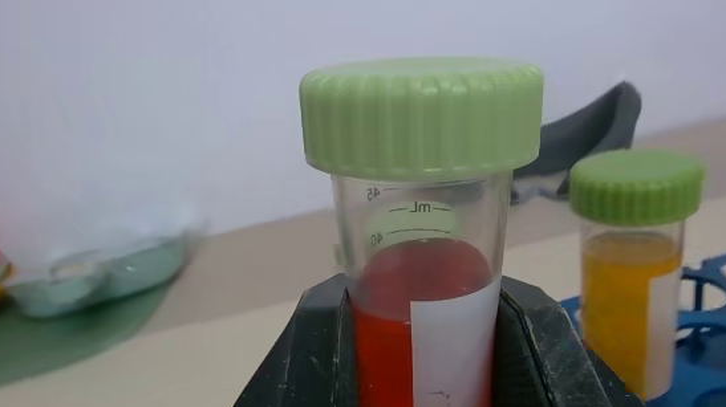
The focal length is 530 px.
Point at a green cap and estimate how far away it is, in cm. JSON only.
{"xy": [401, 118], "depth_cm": 6.2}
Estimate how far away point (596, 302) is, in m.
0.157
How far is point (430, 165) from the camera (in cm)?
6.4
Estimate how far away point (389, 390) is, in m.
0.079
